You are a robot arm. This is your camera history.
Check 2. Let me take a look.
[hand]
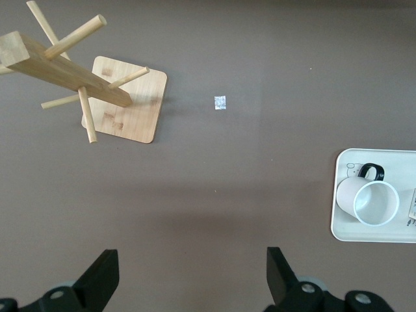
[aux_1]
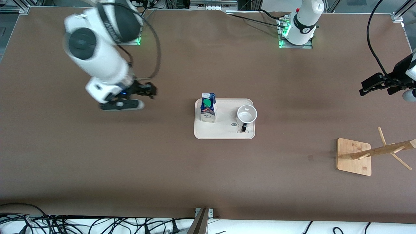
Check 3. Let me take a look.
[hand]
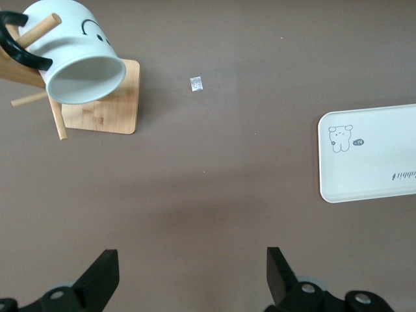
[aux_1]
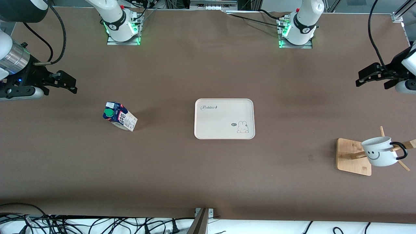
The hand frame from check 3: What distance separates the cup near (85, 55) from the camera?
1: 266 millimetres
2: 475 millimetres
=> 1: 266 millimetres
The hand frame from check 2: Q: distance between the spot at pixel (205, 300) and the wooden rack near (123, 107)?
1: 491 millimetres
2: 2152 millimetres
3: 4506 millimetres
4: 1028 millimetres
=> 1: 491 millimetres
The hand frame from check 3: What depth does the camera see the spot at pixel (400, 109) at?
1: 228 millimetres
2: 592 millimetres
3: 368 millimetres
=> 2: 592 millimetres
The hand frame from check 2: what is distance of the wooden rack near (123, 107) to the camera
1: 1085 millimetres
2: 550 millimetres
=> 2: 550 millimetres
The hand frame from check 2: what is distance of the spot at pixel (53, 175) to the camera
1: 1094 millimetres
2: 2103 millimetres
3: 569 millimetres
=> 3: 569 millimetres
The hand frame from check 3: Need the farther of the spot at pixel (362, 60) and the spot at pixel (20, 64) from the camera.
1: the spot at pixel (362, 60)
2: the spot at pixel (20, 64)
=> 1: the spot at pixel (362, 60)
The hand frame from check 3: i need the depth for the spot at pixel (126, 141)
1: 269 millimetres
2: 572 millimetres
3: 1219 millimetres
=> 2: 572 millimetres
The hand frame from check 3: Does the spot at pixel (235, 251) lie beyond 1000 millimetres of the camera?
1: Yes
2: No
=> 2: No
